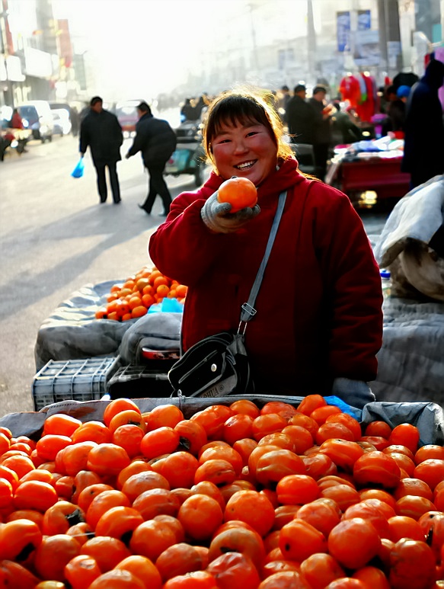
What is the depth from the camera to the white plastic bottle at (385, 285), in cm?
535.5
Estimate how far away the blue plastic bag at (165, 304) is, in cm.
488.7
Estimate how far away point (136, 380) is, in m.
3.918
